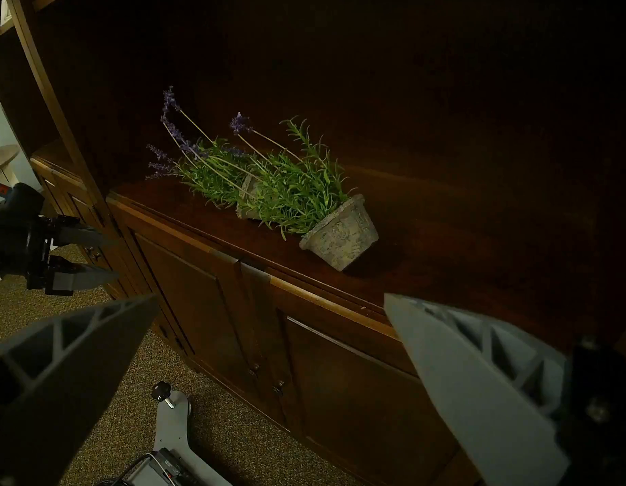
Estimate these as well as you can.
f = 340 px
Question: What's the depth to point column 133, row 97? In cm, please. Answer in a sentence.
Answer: Measured from the camera, point column 133, row 97 is 65.8 cm away.

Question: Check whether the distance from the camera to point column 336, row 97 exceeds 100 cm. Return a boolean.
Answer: False

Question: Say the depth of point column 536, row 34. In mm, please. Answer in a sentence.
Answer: The estimated depth of point column 536, row 34 from the camera is 360 mm.

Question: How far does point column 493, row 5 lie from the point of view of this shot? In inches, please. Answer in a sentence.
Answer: From the lens, point column 493, row 5 is about 14.3 in away.

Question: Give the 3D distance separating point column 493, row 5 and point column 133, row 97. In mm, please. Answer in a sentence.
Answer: Measured point to point, point column 493, row 5 and point column 133, row 97 are 697 mm apart.

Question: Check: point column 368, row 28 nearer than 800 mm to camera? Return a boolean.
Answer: True

